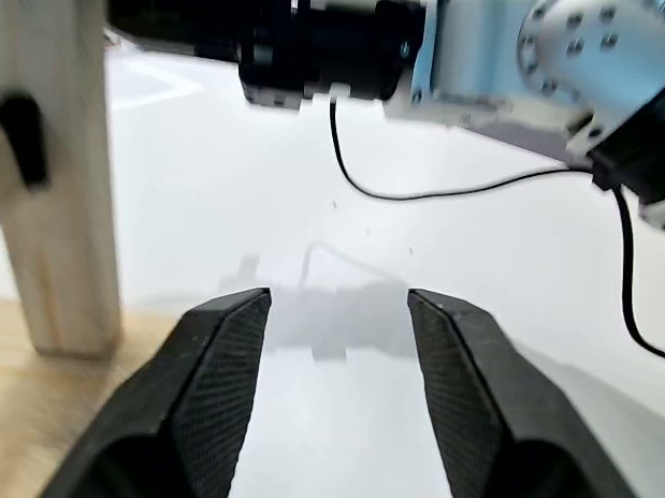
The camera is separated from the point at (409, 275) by 27 cm.
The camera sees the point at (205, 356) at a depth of 6 cm.
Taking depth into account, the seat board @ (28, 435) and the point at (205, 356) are 17 cm apart.
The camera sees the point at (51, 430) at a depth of 15 cm.
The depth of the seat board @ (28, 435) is 15 cm.
